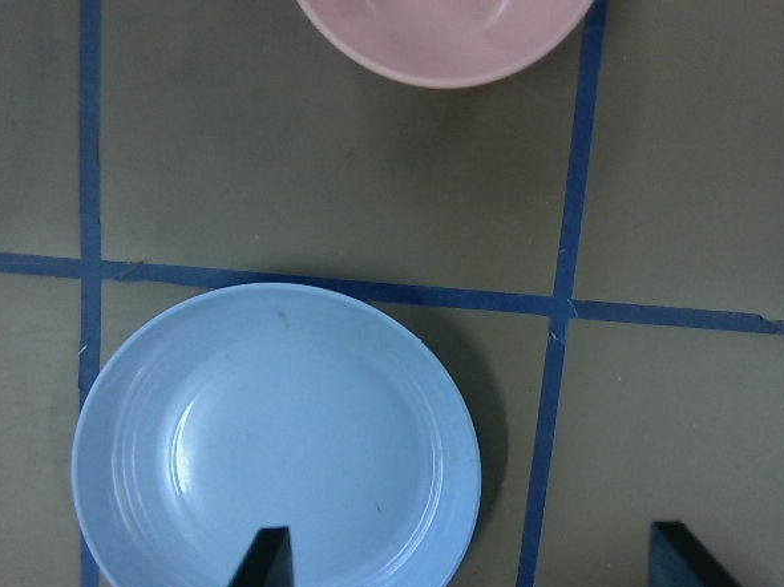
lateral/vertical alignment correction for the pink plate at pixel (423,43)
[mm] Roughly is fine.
left 11 mm and up 168 mm
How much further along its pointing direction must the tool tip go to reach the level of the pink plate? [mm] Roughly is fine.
139 mm
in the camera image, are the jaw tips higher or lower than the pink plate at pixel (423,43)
lower
